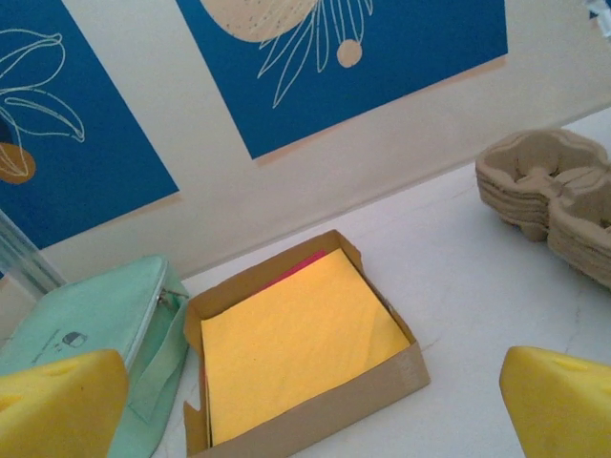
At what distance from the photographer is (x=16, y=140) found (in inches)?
20.41

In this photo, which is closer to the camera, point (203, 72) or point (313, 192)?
point (203, 72)

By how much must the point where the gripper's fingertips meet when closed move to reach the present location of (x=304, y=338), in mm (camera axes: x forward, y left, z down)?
(305, 4, 82)

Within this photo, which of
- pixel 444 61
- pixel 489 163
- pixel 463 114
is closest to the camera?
pixel 489 163

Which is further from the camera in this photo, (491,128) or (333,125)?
(491,128)

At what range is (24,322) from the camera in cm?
50.5

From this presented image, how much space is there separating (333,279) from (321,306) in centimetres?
4.2

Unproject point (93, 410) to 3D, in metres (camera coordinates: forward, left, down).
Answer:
(0.081, 0.047, 0.040)

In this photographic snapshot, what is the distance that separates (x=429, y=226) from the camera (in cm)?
50.2

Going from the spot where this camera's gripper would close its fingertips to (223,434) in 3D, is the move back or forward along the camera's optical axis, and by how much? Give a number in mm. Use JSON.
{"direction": "forward", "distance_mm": 247}

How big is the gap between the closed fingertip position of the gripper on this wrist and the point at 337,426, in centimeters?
26.0

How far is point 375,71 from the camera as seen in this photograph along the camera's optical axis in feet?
1.780

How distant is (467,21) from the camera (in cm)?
52.7

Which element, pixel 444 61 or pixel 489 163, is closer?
pixel 489 163

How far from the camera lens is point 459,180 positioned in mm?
563

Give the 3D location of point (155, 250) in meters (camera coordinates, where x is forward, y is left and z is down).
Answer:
(0.633, 0.255, 0.037)

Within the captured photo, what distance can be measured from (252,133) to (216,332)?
0.954 ft

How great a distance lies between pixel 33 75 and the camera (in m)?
0.484

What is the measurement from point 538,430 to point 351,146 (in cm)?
54.3

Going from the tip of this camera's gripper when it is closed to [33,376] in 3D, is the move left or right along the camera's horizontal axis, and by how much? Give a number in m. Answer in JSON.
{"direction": "left", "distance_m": 0.057}

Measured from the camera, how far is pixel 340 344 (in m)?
0.372

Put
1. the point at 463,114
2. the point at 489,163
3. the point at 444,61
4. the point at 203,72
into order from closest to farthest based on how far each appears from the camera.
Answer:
the point at 489,163
the point at 203,72
the point at 444,61
the point at 463,114

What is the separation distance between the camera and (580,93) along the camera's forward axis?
60.6 cm

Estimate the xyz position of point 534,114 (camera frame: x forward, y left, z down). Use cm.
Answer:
(61.3, -37.6, -18.7)

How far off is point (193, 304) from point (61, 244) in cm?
29.8

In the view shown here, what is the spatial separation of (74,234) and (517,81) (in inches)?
29.22

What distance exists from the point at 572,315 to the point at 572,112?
17.62 inches
